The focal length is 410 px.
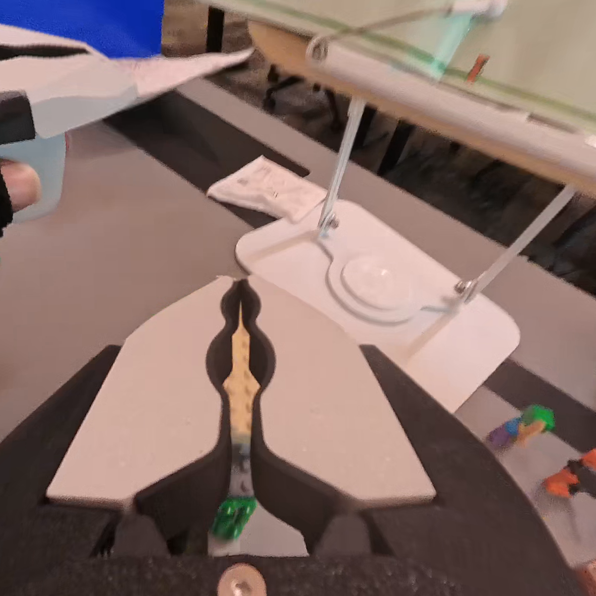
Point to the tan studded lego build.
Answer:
[240, 377]

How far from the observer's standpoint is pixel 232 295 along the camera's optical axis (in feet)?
0.375

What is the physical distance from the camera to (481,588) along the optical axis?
2.24 inches

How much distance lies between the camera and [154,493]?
6.1 cm

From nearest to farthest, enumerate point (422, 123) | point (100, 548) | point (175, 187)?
1. point (100, 548)
2. point (422, 123)
3. point (175, 187)

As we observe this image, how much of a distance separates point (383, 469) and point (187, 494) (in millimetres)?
33

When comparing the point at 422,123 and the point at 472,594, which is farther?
the point at 422,123

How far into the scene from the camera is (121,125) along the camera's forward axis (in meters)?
0.467

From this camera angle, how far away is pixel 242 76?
2.439m

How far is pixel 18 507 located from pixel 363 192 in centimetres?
47.3

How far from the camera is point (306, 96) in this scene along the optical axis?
7.971 feet

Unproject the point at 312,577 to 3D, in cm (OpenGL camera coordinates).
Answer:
(0.1, -3.5, -5.1)

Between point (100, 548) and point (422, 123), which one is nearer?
point (100, 548)

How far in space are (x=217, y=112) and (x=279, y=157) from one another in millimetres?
128

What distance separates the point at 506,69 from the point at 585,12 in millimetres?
35

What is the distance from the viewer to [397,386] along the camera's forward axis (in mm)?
88

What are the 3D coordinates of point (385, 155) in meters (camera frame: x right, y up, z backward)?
(0.377, 0.671, -2.003)

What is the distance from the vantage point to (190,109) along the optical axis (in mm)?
529
